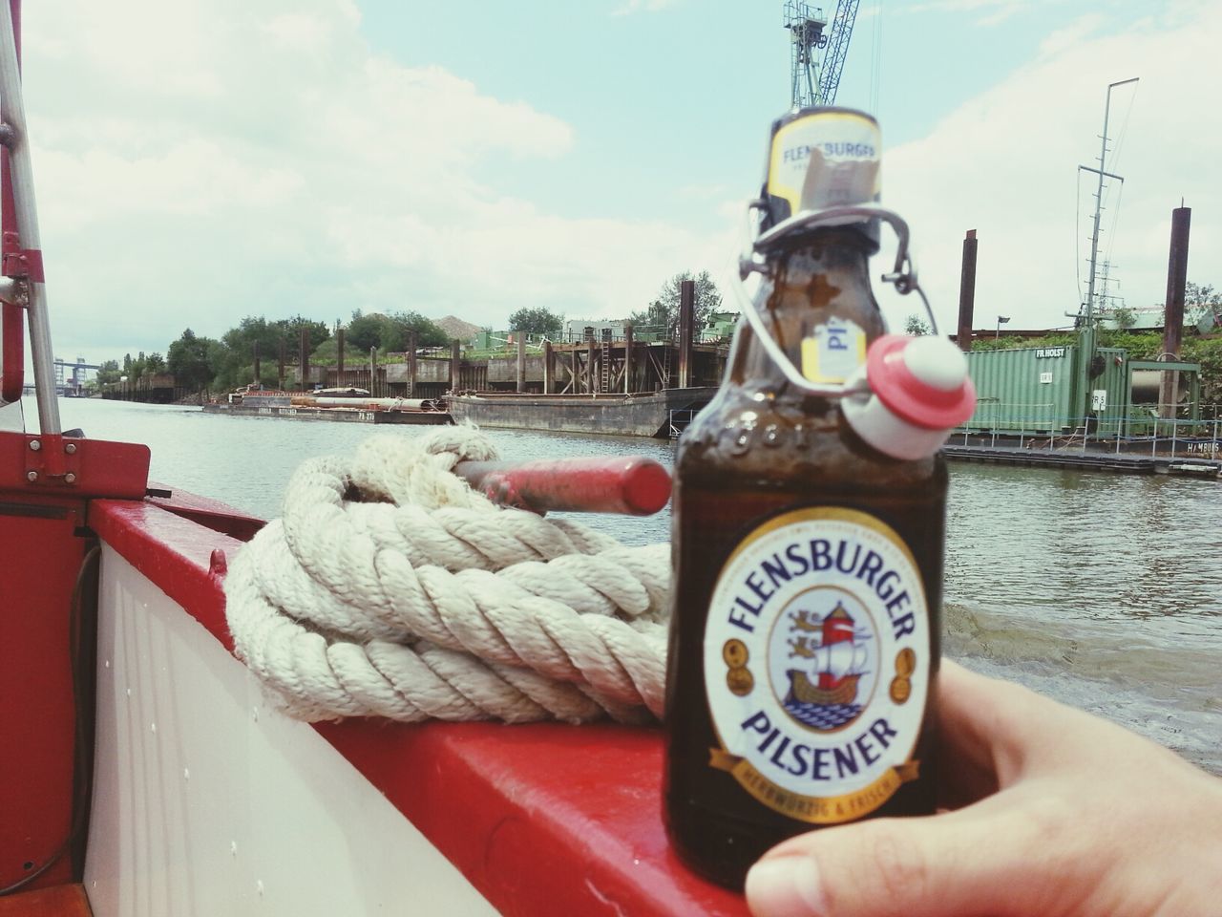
Ignore everything else; how wide is the beer bottle located at (811, 531)? Use m. Tell me briefly.
=> Best guess: 0.066 metres.
In person, which is bigger, the bottle label located at (819, 663) or the beer bottle located at (811, 531)? Tell me briefly.
=> The beer bottle wins.
Let me know whether the brown glass bottle located at (777, 485) exceeds 0.04 metres in width. (Y/N)
=> Y
need width of the bottle label located at (819, 663)
Use m. Tell me briefly.
=> Around 0.056 metres across.
how far away is the beer bottle located at (811, 531) from the camera in this shot
Use m. Tell me briefly.
=> 0.306 metres or so.
